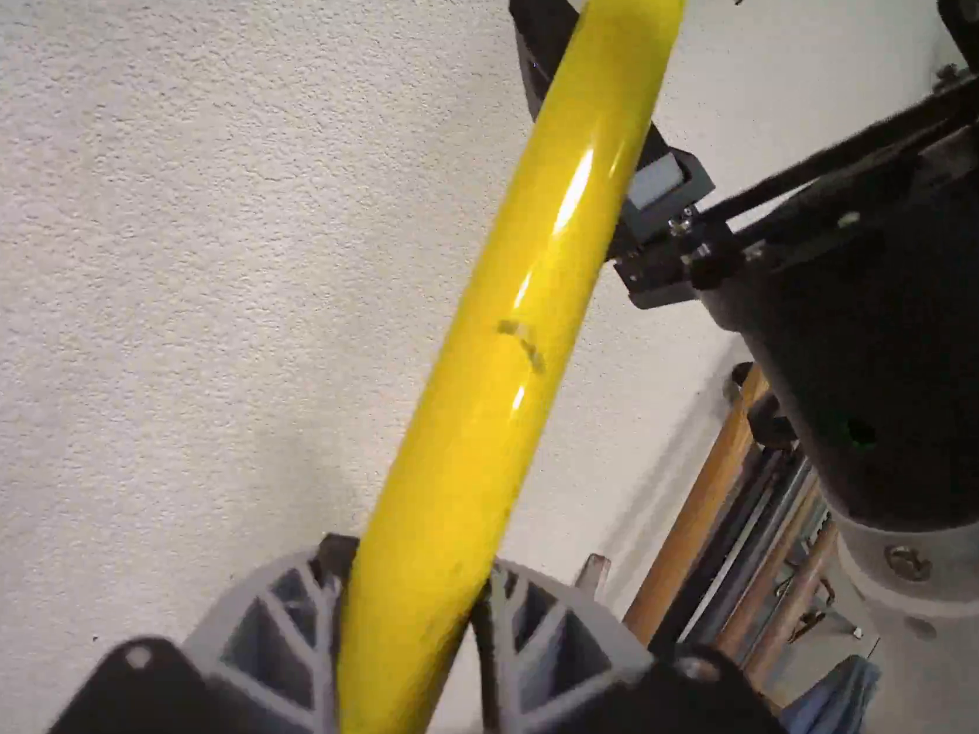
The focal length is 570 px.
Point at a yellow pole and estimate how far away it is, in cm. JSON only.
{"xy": [459, 470], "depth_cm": 10.5}
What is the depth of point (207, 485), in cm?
31.9
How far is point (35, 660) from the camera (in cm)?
28.8
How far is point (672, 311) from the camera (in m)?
0.542
